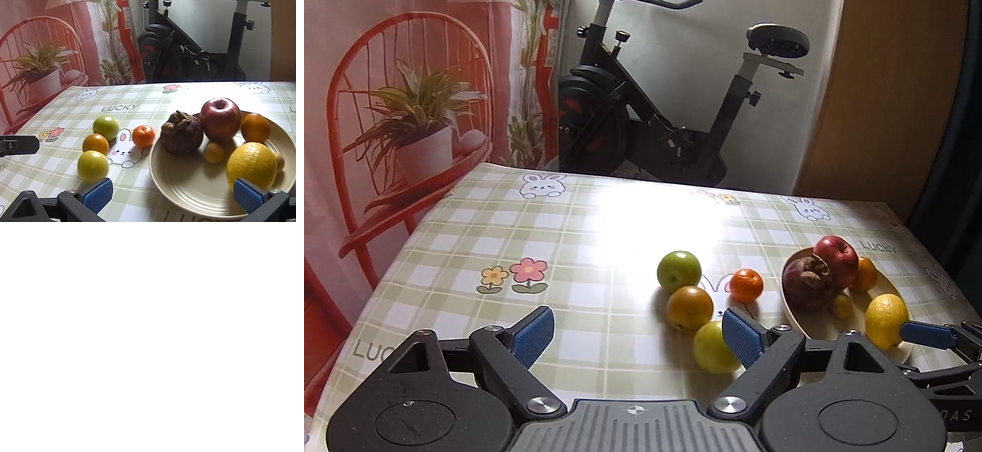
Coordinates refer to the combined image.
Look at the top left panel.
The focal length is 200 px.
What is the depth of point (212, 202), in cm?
21.0
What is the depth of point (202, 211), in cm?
19.6
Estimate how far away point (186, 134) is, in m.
0.25
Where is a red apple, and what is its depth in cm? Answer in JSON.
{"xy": [220, 120], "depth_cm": 25.3}
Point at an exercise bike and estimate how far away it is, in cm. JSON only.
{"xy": [177, 35], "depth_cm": 108.2}
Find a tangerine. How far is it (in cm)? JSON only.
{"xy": [143, 136], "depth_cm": 29.9}
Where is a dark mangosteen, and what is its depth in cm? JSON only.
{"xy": [181, 133], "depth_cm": 24.9}
